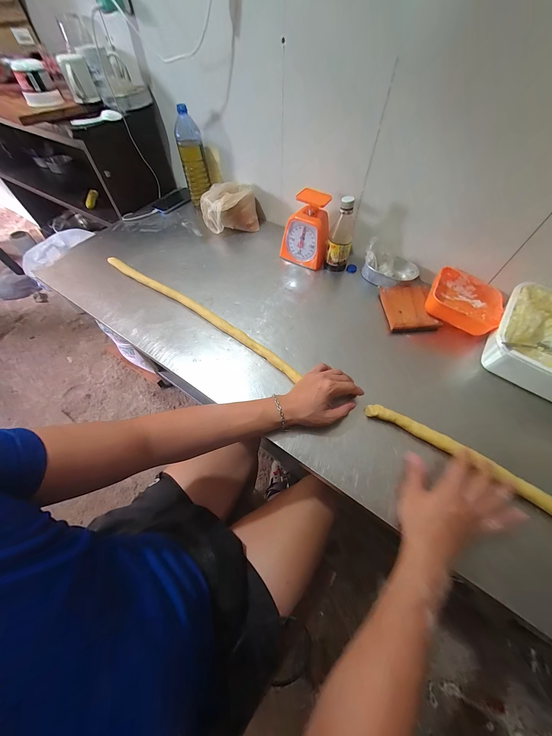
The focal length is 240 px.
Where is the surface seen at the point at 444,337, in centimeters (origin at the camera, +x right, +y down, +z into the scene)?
(43.6, -7.9, 63.2)

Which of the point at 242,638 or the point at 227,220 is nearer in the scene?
the point at 242,638

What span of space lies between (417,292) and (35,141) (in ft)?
5.24

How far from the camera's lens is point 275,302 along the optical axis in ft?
2.11

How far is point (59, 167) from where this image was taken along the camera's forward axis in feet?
3.57

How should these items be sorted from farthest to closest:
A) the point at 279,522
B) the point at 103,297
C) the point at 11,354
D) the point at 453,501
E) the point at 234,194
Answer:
the point at 11,354, the point at 234,194, the point at 103,297, the point at 279,522, the point at 453,501

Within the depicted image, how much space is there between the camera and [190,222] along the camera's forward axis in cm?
81.7

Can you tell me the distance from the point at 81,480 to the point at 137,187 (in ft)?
2.98

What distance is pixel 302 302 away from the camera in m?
0.65

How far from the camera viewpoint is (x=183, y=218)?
829 mm

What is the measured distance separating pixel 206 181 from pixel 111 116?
0.922 ft

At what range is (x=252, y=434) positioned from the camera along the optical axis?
43.6 centimetres

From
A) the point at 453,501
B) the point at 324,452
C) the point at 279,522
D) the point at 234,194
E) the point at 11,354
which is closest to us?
the point at 453,501

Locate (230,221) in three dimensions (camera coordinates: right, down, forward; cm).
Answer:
(-14.2, -46.0, 76.6)

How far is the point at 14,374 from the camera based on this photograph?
4.389 ft

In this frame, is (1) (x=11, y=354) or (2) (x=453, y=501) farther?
(1) (x=11, y=354)

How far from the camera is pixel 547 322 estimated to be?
53.0 centimetres

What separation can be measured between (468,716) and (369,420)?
3.830ft

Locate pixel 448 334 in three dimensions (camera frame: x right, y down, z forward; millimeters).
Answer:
(440, -85, 624)

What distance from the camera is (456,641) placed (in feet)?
2.80

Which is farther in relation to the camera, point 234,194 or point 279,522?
point 234,194

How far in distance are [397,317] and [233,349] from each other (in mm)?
404

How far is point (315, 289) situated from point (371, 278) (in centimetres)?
15.4
